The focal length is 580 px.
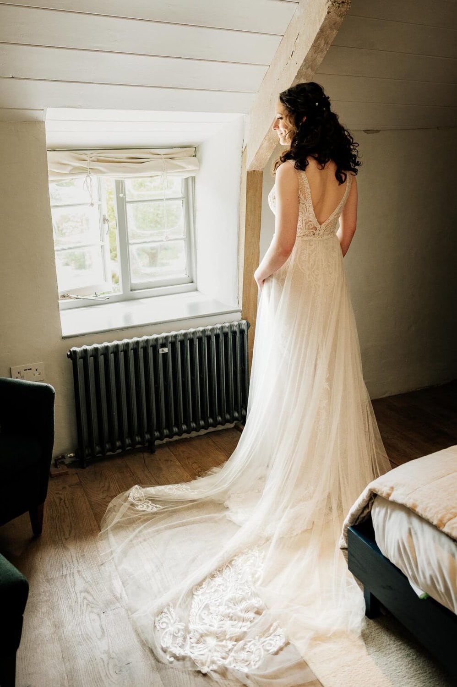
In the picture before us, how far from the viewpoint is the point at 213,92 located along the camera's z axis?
105 inches

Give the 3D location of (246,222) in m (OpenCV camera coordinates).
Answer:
(0.09, -0.64, 3.08)

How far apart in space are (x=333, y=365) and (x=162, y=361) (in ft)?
3.33

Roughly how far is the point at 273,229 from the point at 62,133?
1.20m

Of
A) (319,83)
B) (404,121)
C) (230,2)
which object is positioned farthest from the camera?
(404,121)

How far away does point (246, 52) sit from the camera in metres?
2.43

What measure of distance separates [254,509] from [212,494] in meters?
0.25

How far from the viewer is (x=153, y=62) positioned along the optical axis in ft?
7.63

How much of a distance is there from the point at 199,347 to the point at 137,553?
1182mm

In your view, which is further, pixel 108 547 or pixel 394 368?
pixel 394 368

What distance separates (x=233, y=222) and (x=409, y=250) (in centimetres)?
126

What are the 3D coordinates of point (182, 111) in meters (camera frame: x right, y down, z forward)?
(-0.22, -1.10, 2.75)

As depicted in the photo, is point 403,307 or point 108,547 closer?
point 108,547

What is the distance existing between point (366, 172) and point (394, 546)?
2348 millimetres

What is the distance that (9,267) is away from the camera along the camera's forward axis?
8.71 ft

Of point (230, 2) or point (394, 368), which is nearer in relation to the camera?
point (230, 2)

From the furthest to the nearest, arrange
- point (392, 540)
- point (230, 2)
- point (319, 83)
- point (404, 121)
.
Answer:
point (404, 121) → point (319, 83) → point (230, 2) → point (392, 540)

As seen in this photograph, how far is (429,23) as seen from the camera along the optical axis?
8.19 feet

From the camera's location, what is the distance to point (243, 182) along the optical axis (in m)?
3.04

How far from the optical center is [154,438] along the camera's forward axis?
3.12m

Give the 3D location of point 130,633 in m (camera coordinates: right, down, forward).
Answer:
(-0.33, 0.98, 1.96)

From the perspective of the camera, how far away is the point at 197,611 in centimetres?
201

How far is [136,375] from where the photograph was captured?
3033mm
